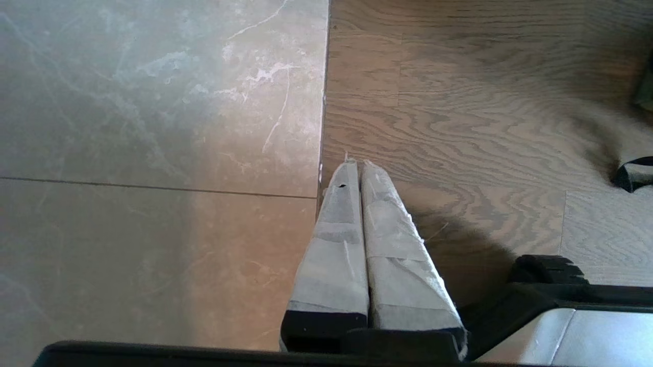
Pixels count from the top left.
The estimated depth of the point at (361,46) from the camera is 577 mm.
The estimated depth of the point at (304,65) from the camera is 581 mm.
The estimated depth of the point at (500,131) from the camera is 578 mm.
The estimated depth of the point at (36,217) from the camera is 616 mm.
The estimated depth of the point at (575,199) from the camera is 581 mm.
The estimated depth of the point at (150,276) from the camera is 605 mm.
